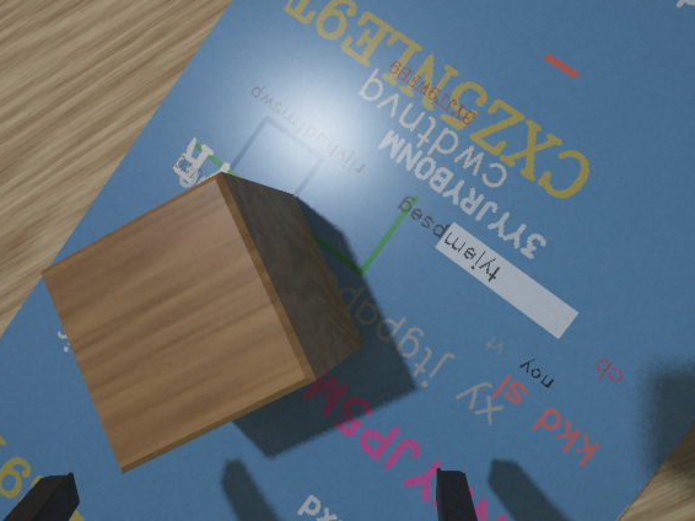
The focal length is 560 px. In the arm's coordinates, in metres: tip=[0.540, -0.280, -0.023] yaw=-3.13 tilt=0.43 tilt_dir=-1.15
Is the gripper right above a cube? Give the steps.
Cube: at (199, 315)
Spot straight below the gripper: (315, 427)
Gap right in the picture ≈ -0.010 m
Gap up in the picture ≈ 0.034 m
Picture right, in the arm's axes = (cos(yaw), sin(yaw)) = (cos(-3.13), sin(-3.13)) = (-1.000, -0.012)
Picture up, in the arm's axes = (-sin(yaw), cos(yaw)) = (0.012, -1.000)
Move = gap right · picture right + gap up · picture up = -0.010 · (-1.000, -0.012) + 0.034 · (0.012, -1.000) = (0.010, -0.034) m
New position = tip + move = (0.540, -0.280) + (0.010, -0.034) = (0.550, -0.314) m
Distance to move = √(0.010² + (-0.034)²) = 0.035 m
Lined up (within 0.02 m)? 0.035 ≥ 0.02, so no
